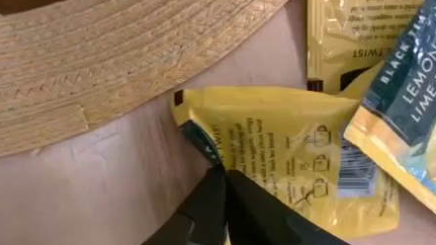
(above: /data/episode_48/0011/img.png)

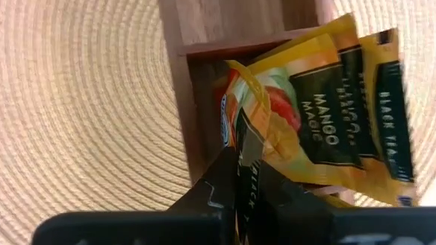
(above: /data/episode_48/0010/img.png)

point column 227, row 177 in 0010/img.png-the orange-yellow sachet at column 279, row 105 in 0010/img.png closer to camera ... Point column 227, row 177 in 0010/img.png
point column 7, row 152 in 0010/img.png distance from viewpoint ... 5.8 inches
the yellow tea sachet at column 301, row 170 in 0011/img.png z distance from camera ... 4.1 inches
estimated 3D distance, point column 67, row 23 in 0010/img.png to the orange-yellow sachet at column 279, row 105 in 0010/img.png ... 5.2 inches
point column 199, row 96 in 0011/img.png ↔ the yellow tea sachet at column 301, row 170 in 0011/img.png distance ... 1.6 inches
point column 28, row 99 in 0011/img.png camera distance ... 3.9 inches
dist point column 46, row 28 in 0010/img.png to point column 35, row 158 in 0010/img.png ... 3.1 inches
